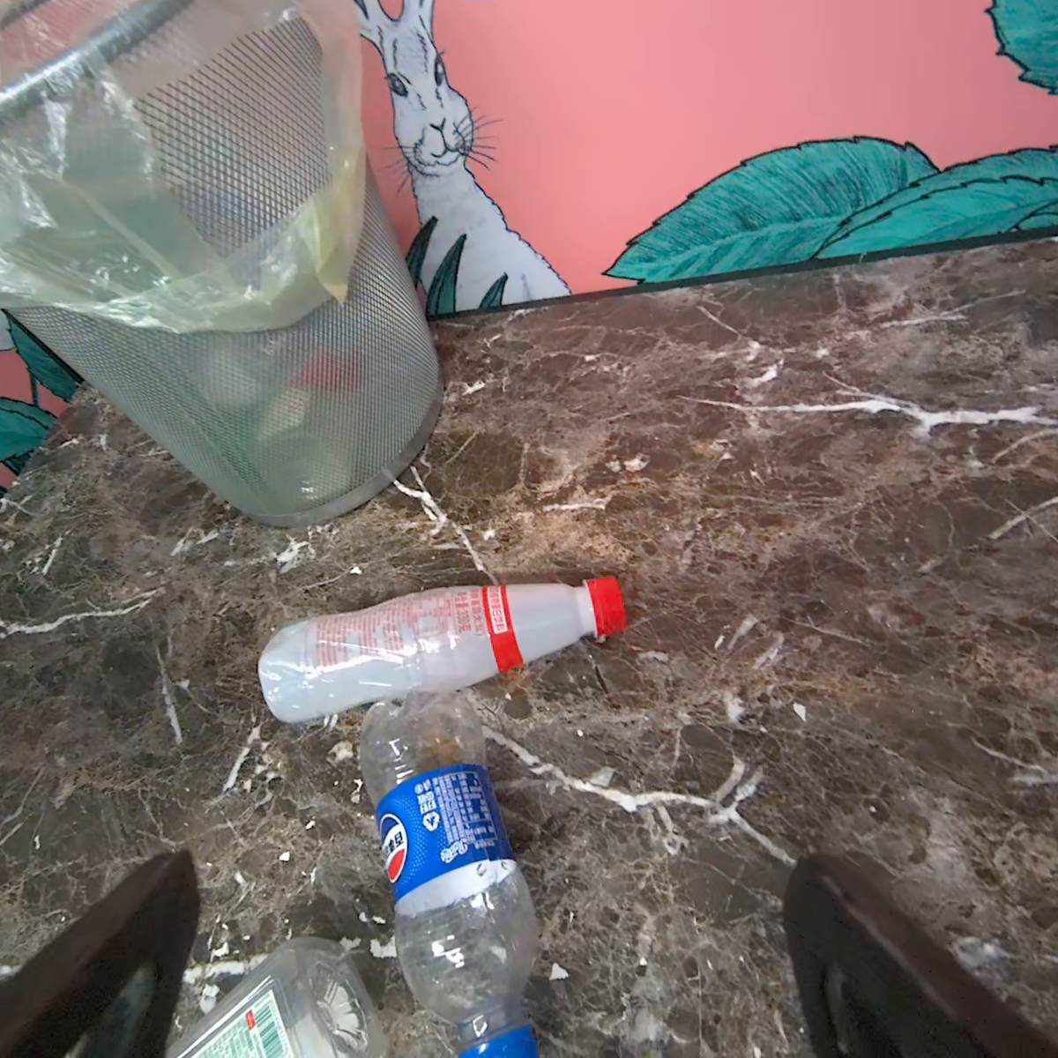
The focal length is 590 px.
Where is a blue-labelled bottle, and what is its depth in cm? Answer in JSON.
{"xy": [467, 931], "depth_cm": 23.8}
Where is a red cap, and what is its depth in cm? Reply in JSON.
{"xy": [602, 589], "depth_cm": 32.8}
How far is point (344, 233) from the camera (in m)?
0.33
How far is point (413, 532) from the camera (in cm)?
43.1
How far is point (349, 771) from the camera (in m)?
0.35
